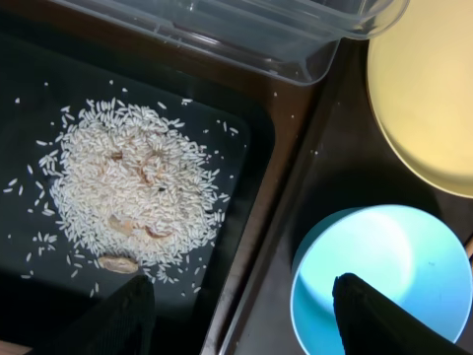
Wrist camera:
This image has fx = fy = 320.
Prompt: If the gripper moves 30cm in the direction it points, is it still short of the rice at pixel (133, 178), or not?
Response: no

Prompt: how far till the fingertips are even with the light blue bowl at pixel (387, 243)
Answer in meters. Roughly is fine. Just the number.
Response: 0.13

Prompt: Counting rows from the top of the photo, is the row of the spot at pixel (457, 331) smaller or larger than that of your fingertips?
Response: larger

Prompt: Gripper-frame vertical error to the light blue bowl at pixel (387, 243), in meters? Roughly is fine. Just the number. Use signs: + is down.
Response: 0.08

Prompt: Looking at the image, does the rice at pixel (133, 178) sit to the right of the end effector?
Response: no

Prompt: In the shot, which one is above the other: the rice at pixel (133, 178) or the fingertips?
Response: the rice at pixel (133, 178)

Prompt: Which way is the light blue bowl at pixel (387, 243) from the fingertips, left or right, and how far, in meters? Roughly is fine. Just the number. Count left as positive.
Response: -0.11

